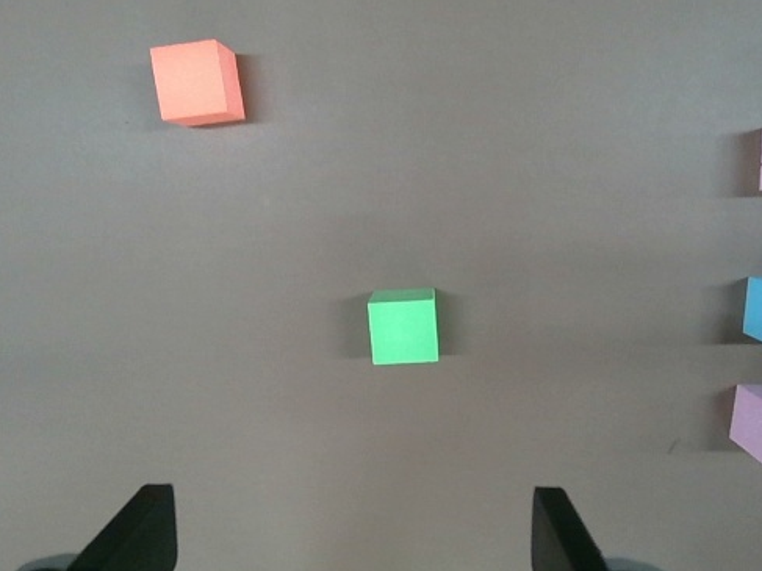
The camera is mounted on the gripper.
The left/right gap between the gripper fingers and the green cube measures 2 centimeters to the right.
